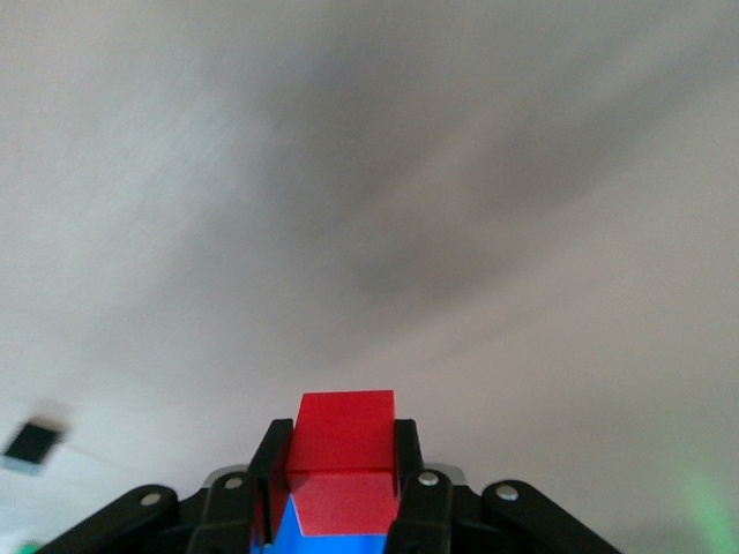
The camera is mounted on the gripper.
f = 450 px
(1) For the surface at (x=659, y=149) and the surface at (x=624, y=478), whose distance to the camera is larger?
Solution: the surface at (x=624, y=478)
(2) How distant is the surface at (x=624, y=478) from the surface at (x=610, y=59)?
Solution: about 36.3 centimeters
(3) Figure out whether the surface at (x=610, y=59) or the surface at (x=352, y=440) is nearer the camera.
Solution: the surface at (x=352, y=440)
